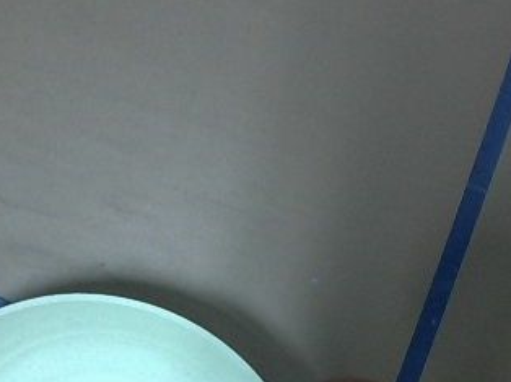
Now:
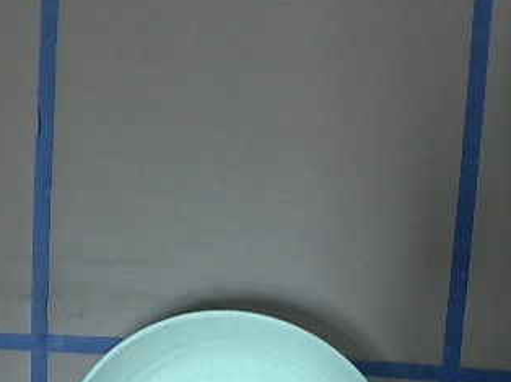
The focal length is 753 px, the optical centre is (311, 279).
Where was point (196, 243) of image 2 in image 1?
[122, 205]
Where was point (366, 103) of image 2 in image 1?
[370, 87]
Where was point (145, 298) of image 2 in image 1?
[44, 257]
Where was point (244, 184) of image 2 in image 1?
[198, 148]
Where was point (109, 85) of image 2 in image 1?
out of view
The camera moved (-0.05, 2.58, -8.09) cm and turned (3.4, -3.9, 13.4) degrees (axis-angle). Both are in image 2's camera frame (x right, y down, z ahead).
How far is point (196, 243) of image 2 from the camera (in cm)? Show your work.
Match in image 1: (122, 205)
Lens distortion: small
Corrected for the turn = (122, 205) rotated by (-3.4, 3.9, -13.4) degrees = (169, 289)
Disparity in y = 289 - 243 = 46 px
Pixels from centre = 289 - 279 = 10 px
Depth = (focal length * move down - pixels from centre * move ahead) / disparity = (753 * 2.58 - 10 * (-8.09)) / 46 = (1942.74 - (-80.9)) / 46 = 2023.64 / 46 = 44.0 cm
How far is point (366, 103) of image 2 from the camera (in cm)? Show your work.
Match in image 1: (370, 87)
Lens distortion: small
Corrected for the turn = (370, 87) rotated by (-3.4, 3.9, -13.4) degrees = (380, 118)
Disparity in y = 118 - 103 = 15 px
Pixels from centre = 118 - 279 = -161 px
Depth = (focal length * move down - pixels from centre * move ahead) / disparity = (753 * 2.58 - (-161) * (-8.09)) / 15 = (1942.74 - 1302.49) / 15 = 640.25 / 15 = 42.7 cm
